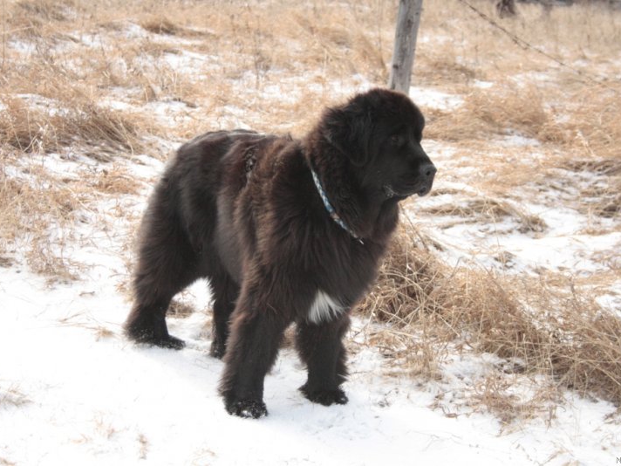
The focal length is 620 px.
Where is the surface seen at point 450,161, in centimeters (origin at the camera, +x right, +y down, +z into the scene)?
(165, -85, 734)

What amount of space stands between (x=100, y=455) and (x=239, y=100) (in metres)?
6.37

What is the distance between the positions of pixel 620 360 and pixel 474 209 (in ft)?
8.63

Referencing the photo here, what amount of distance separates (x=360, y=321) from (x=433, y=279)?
0.60 meters

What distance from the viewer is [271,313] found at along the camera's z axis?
315cm

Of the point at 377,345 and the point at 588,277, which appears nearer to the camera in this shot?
the point at 377,345

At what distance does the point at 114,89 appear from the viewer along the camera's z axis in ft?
27.2

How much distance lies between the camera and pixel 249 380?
3.23 meters

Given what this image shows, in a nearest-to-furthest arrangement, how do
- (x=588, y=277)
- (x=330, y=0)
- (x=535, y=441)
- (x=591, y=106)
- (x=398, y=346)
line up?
1. (x=535, y=441)
2. (x=398, y=346)
3. (x=588, y=277)
4. (x=591, y=106)
5. (x=330, y=0)

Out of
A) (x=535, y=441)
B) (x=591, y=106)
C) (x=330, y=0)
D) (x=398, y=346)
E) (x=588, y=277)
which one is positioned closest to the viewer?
(x=535, y=441)

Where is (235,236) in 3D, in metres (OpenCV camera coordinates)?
(-0.41, 0.02, 3.40)

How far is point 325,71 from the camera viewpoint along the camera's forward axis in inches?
387

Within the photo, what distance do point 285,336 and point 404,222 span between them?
1.67 m

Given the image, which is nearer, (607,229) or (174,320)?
(174,320)

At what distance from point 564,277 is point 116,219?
367 cm

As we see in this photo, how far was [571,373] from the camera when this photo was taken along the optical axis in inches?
145

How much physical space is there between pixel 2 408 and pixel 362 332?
225 cm

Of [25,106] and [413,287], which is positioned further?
[25,106]

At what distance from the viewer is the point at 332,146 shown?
3.14 meters

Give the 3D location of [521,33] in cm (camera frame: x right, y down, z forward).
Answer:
(501, -474, 1483)

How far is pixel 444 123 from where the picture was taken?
8328mm

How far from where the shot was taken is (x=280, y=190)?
318 centimetres

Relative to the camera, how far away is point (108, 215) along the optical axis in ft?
17.7
